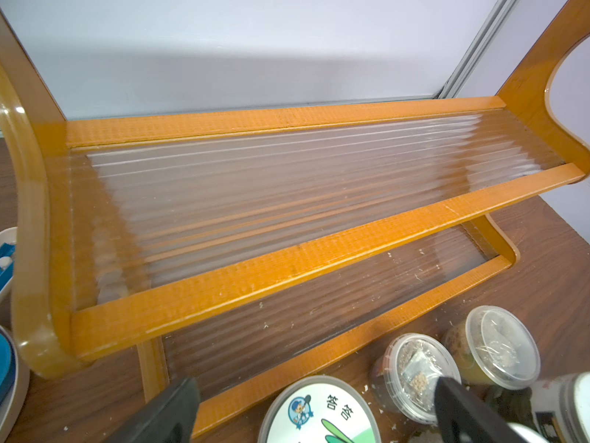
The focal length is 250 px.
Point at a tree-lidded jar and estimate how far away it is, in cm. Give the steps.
Location: (319, 418)
Edge pixels: (269, 409), (370, 409)
Size in the image = 370 − 269 = 101 px
Real size ≈ 7.2 cm
Depth = focal length × real size ÷ size in the image = 250 × 7.2 ÷ 101 = 17.8 cm
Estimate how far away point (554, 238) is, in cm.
47.8
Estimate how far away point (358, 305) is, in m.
0.313
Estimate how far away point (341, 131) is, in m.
0.218
